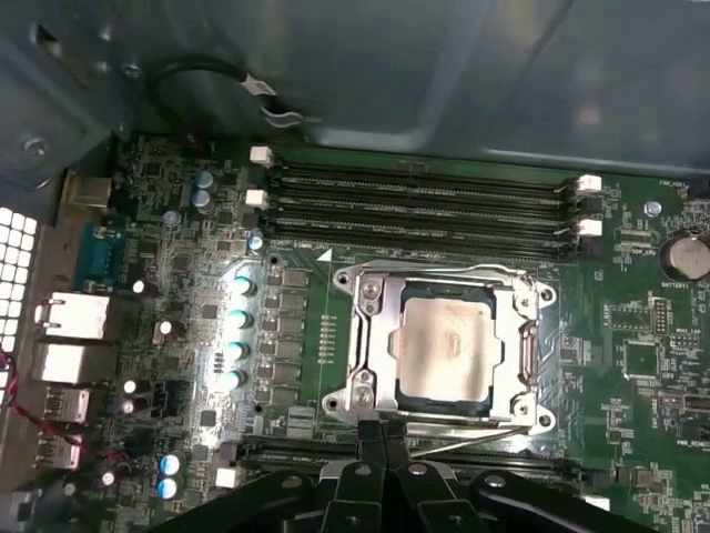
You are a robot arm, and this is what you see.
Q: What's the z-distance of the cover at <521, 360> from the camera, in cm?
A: Around 19.2 cm.
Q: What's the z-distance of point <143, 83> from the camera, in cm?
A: Around 16.6 cm.
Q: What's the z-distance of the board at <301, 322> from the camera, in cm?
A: Around 19.1 cm.
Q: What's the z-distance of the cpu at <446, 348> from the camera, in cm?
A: Around 19.0 cm.
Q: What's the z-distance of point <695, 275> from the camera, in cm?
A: Around 20.1 cm.
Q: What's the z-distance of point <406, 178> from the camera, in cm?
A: Around 20.8 cm.
